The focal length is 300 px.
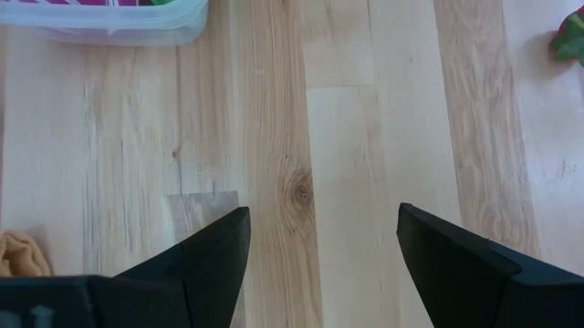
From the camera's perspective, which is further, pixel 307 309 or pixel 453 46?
pixel 453 46

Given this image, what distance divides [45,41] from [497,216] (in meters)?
0.29

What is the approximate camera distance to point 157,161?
171 millimetres

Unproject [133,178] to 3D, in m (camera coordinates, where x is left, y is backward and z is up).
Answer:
(0.093, -0.169, -0.006)

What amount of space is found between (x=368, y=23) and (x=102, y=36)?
0.16 meters

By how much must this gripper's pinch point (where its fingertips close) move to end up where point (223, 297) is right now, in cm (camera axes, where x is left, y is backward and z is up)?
(2.9, 3.1, -1.6)

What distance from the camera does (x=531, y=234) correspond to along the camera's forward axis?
178mm

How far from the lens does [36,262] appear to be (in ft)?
0.51

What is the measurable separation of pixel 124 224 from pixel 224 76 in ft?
0.34

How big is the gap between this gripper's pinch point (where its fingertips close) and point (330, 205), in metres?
0.07

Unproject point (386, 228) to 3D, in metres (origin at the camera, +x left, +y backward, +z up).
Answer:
(-0.054, -0.174, -0.036)

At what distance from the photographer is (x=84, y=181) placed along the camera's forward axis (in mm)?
168

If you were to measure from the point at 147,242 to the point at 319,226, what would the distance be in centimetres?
9.8

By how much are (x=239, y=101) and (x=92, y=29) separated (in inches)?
3.16

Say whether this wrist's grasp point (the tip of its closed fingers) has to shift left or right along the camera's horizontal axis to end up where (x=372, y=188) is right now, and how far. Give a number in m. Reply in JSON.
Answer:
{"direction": "right", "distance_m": 0.036}

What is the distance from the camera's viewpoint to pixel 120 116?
0.17 m

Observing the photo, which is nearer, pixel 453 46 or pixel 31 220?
pixel 31 220

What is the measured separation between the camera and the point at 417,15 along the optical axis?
19.0cm

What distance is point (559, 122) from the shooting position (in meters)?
0.19

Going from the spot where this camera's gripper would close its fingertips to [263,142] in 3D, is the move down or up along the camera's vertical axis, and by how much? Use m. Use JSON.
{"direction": "up", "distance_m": 0.034}

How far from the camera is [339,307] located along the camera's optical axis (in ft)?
0.55

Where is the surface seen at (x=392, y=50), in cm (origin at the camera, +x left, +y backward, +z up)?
(-6.2, -18.7, 7.4)

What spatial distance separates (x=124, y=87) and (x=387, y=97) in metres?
0.16

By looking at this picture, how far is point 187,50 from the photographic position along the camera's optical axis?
0.18 meters
